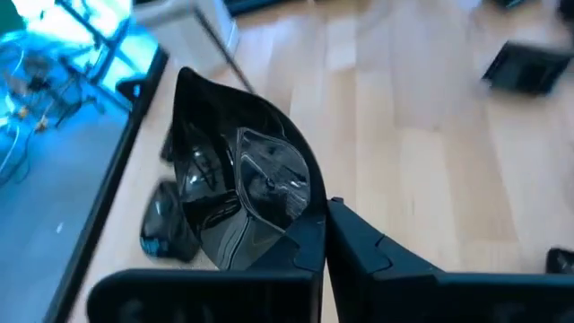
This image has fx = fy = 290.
> distance from camera to point (412, 117)?
34.1 cm.
> Compute the depth of point (146, 164) in camera coordinates.
44.8 cm.
> Estimate depth: point (319, 32).
46.2 cm.
> What's the depth to point (510, 39)?
34.4 cm.
